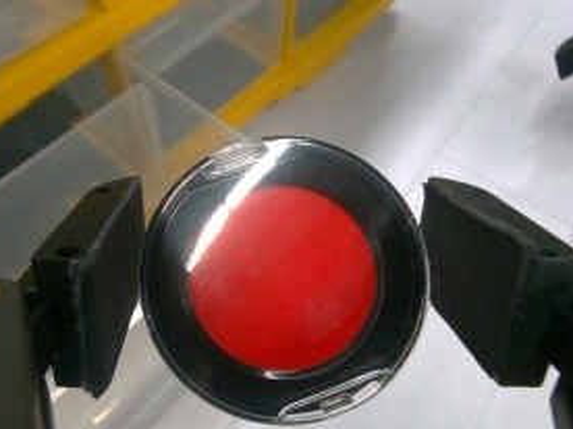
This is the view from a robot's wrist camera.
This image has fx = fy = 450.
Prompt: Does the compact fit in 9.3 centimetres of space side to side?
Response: yes

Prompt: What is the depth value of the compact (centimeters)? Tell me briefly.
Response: Roughly 8.9 centimetres from the viewpoint.

